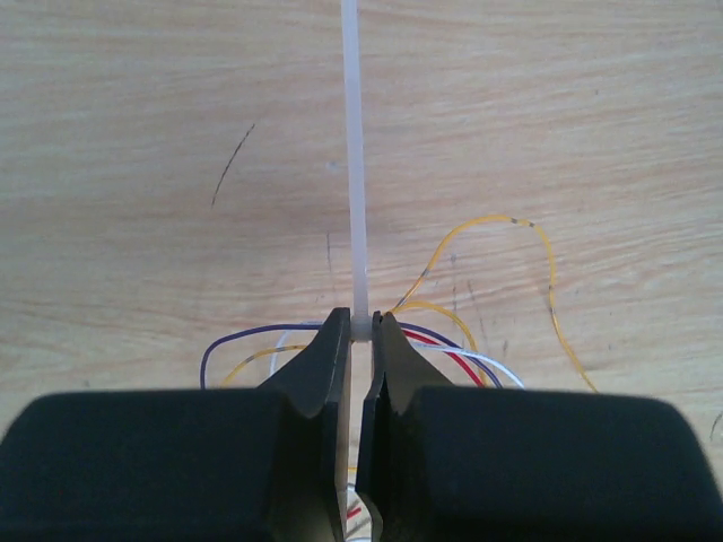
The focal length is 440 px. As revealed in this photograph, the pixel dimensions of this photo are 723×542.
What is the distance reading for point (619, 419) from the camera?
0.033 meters

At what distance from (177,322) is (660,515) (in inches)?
7.92

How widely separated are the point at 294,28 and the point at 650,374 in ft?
0.785

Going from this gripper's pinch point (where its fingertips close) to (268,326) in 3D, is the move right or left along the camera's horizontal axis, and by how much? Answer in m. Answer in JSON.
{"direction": "left", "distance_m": 0.037}

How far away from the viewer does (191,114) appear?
0.659 ft

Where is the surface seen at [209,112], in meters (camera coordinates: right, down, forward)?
(-0.070, -0.073, 0.202)

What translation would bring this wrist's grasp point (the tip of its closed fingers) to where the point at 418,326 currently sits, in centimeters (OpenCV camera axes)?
(3.3, 0.8, 5.9)

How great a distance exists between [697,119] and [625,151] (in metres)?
0.041

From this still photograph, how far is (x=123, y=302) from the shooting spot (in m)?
0.199

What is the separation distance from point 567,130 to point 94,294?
0.771 feet

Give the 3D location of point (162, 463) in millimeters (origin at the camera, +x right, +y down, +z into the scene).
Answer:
(-14, 14, 31)

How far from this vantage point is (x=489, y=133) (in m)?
0.211

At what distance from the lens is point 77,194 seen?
198 millimetres

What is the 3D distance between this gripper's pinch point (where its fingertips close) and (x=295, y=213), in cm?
7.5

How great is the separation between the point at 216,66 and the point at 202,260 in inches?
3.52

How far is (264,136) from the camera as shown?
20.3 centimetres

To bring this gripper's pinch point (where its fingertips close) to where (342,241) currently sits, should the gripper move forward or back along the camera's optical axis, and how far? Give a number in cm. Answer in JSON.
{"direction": "forward", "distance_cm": 5.7}

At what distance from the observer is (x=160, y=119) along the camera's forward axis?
7.87 inches

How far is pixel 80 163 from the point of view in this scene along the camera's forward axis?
0.648 feet

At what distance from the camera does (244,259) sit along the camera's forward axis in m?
0.203

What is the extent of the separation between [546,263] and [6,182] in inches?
9.88

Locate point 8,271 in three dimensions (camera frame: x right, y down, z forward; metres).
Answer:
(-0.158, 0.000, 0.196)
